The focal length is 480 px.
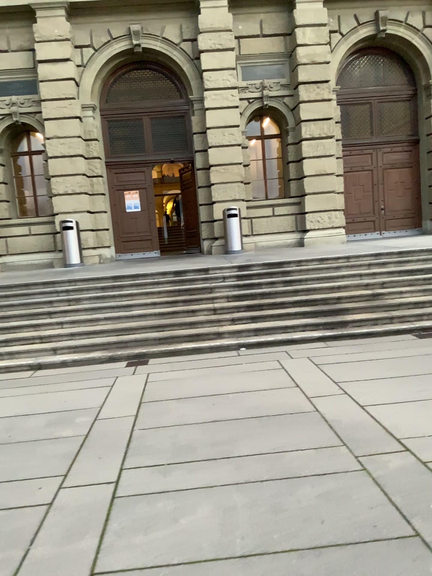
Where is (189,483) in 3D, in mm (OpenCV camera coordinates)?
(-173, 1347, 3186)

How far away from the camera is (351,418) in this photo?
4.08 m

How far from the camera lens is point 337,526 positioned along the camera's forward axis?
103 inches

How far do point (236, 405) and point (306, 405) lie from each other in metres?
0.66

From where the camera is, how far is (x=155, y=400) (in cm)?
489

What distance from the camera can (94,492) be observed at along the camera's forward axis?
10.4ft

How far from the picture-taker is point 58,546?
8.65ft

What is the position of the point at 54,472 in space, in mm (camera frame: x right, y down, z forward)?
(-1183, 1402, 3510)

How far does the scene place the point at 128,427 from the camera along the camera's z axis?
425cm

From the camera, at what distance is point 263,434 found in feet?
12.8

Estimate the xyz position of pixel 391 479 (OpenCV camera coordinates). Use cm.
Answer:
(113, 126, 305)

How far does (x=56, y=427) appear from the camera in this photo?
172 inches

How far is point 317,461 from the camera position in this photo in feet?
11.1

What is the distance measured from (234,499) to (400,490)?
102 cm

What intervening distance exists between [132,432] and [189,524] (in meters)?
1.53
